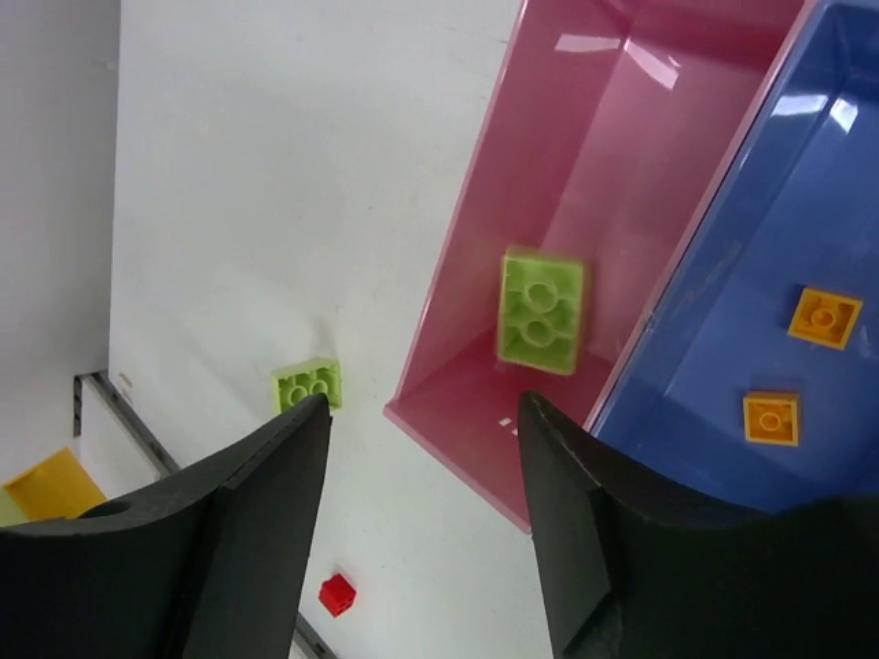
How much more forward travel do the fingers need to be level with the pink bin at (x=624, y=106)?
11.9 cm in the pointing direction.
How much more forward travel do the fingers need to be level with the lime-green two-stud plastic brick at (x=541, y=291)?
7.0 cm in the pointing direction.
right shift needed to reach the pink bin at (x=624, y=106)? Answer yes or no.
Yes
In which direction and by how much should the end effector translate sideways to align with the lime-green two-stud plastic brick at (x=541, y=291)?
Approximately 4.5 cm to the right.
